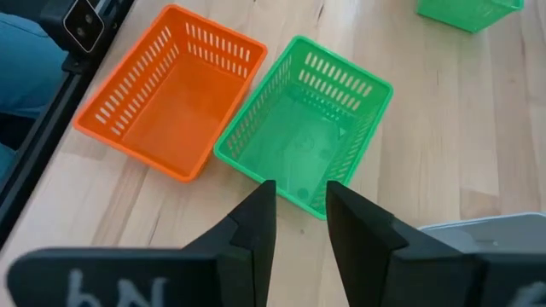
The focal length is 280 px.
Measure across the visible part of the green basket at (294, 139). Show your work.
Actual size ~ 11.2 cm
Opposite edges: (254, 91), (362, 156)
Size in the image = sqrt((362 - 254)**2 + (156 - 91)**2) = 126 px
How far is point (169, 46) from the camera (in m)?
0.296
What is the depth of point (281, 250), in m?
0.262
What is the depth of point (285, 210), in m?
0.276
